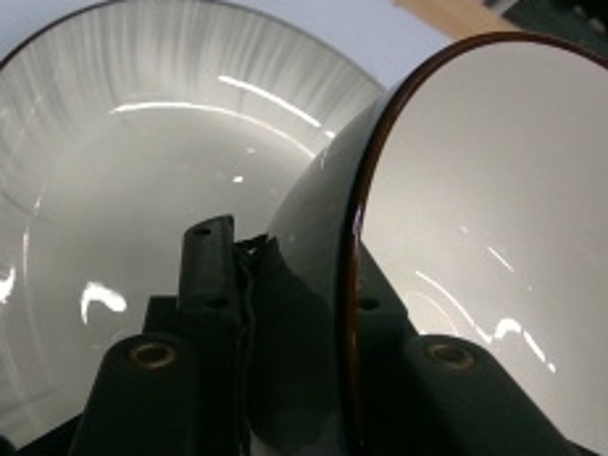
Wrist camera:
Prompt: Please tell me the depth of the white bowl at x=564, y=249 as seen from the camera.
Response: 18.5 centimeters

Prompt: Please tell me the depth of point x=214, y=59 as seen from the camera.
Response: 19.3 centimeters

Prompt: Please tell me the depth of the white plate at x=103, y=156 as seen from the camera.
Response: 16.5 centimeters

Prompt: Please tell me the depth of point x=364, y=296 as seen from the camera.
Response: 9.0 centimeters

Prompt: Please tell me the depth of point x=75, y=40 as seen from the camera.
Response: 15.1 centimeters

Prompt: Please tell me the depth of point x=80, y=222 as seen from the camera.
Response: 15.2 centimeters

